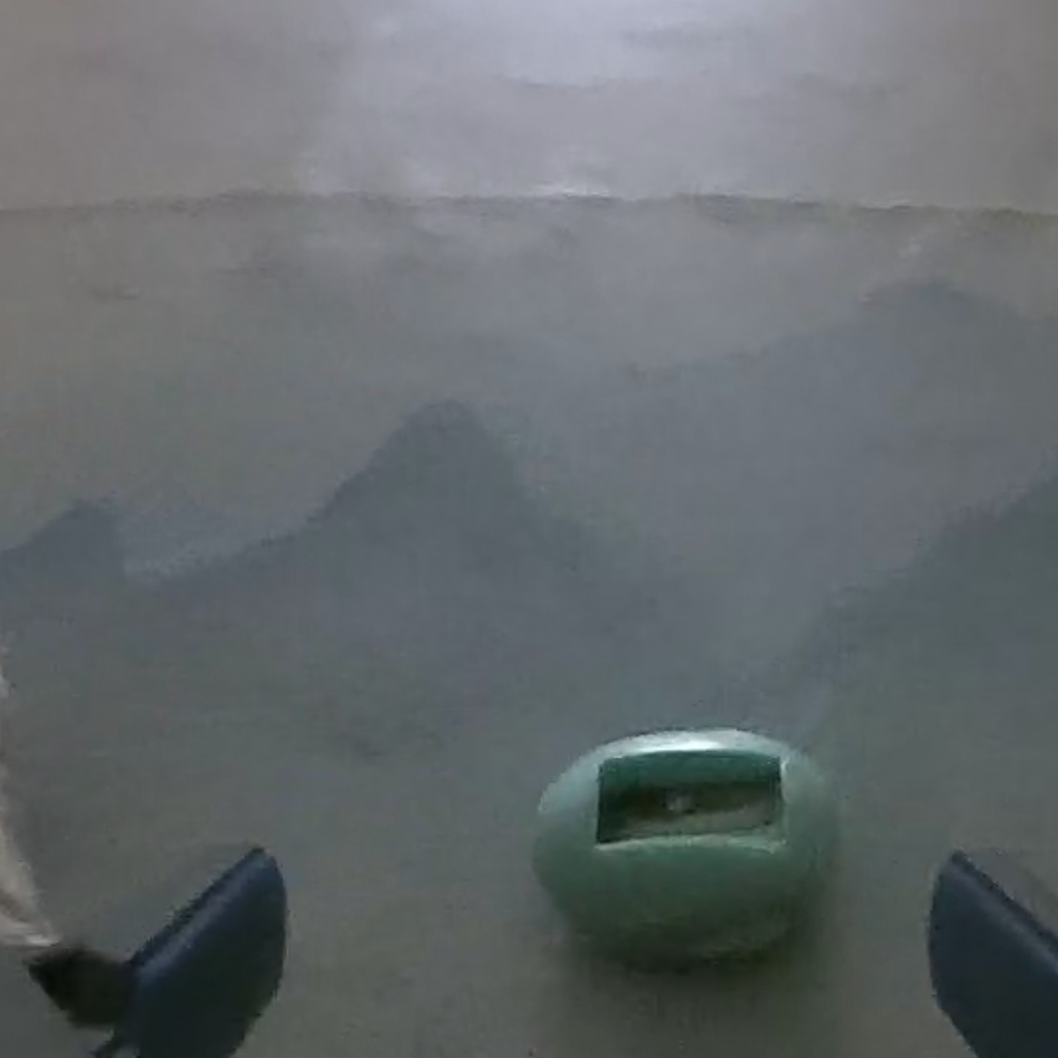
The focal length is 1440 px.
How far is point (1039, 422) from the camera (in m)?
0.248
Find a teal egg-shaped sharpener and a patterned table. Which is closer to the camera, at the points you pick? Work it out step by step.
Teal egg-shaped sharpener: at (687, 849), depth ~ 17.3 cm
Patterned table: at (645, 91), depth ~ 32.5 cm
Depths: 17.3 < 32.5
Closer to the camera: teal egg-shaped sharpener
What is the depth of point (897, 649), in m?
0.217
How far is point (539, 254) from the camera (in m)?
0.285
